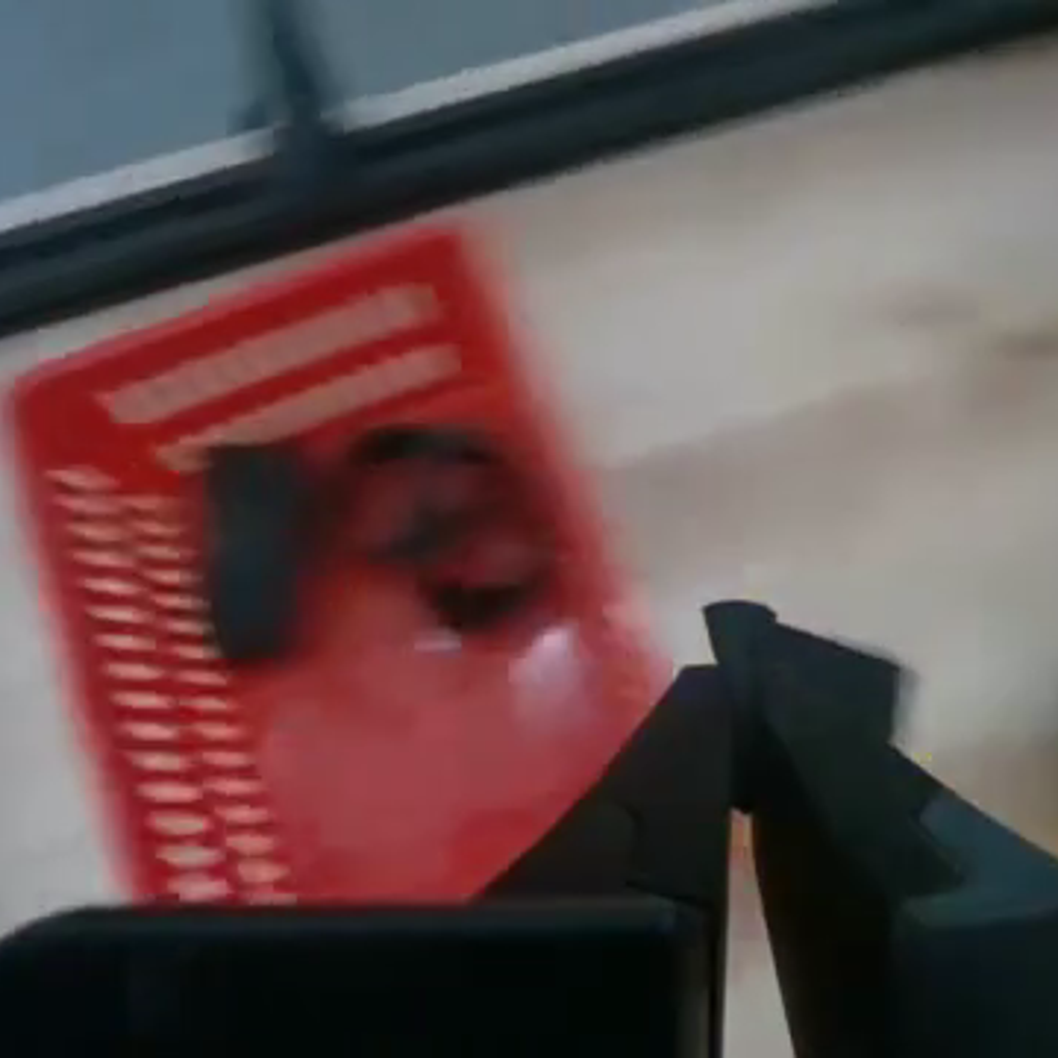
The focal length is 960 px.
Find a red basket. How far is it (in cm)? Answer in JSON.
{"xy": [360, 774], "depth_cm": 24.0}
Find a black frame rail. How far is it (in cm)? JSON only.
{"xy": [339, 180], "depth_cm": 26.4}
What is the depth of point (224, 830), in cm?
21.6
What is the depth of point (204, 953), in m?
0.035
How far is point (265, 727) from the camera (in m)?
0.242
